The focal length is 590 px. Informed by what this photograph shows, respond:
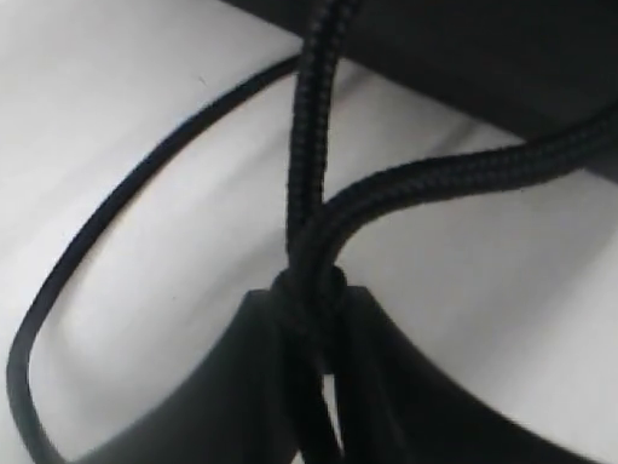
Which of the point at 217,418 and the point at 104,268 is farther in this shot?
the point at 104,268

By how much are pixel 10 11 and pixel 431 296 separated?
0.219m

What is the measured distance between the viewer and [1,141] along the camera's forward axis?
244 millimetres

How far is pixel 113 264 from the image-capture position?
0.250 metres

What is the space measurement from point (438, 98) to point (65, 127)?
15.8 cm

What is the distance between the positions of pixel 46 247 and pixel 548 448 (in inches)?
8.89

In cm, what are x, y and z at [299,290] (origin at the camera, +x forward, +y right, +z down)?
(11.0, -0.2, 1.1)

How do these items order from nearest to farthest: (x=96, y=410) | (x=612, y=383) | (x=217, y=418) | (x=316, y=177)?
1. (x=217, y=418)
2. (x=316, y=177)
3. (x=96, y=410)
4. (x=612, y=383)

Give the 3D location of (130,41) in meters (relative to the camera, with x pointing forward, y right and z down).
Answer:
(0.254, -0.077, -0.082)

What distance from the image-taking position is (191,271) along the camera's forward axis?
25.5 centimetres

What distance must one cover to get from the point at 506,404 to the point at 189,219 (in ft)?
0.544

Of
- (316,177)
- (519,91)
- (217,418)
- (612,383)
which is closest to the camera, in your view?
(217,418)

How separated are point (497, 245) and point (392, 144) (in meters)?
0.068

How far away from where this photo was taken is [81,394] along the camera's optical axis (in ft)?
0.811

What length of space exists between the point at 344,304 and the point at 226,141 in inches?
6.53

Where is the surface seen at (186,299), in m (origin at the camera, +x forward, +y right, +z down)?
(0.255, -0.052, 0.029)

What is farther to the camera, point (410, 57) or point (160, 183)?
point (160, 183)

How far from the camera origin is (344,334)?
102mm

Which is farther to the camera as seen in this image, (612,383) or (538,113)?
(612,383)

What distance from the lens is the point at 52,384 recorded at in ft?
0.804

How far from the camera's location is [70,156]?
24.8cm

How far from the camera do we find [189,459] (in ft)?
0.204

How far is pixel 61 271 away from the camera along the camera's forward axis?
0.808 ft
